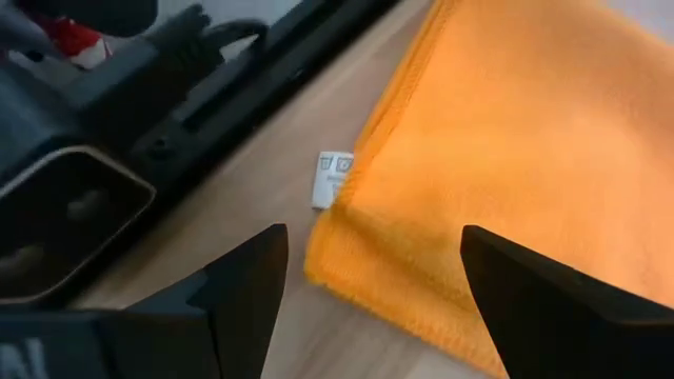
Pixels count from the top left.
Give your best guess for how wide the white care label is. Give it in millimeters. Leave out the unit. 11
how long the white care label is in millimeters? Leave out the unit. 22
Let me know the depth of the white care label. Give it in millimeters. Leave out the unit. 127
